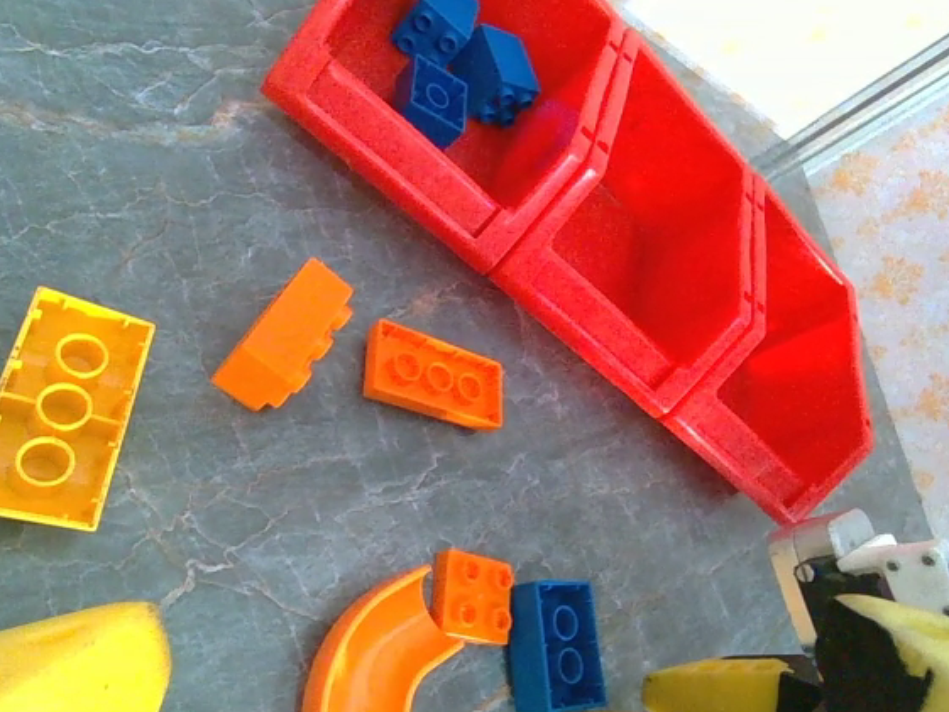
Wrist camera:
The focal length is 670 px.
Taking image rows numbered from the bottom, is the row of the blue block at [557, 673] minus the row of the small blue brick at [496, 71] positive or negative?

negative

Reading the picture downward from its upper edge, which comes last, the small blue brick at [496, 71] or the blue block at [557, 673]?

the blue block

